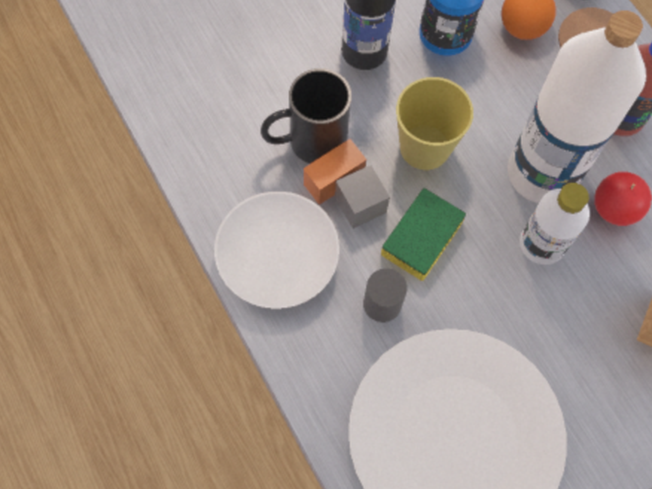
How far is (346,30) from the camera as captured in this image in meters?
1.136

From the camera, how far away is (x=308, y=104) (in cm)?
113.5

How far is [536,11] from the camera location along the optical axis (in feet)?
3.803

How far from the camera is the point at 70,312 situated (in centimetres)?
203.0

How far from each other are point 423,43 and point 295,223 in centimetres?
30.0

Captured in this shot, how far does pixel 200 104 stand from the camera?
1169 mm

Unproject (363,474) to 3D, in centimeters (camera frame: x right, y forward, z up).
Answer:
(4.0, 99.7, -24.4)

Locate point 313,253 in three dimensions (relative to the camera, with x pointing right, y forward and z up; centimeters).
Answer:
(-1.5, 109.7, -1.0)

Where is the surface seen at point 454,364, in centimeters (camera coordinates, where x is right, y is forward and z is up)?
(14.3, 105.1, -13.4)

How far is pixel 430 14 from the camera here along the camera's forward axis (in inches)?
44.97

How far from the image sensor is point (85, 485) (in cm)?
190.2

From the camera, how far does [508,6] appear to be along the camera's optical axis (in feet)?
3.850

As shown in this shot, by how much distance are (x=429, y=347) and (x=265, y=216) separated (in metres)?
0.244

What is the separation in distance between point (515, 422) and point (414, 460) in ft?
0.391

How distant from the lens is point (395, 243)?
3.540 feet
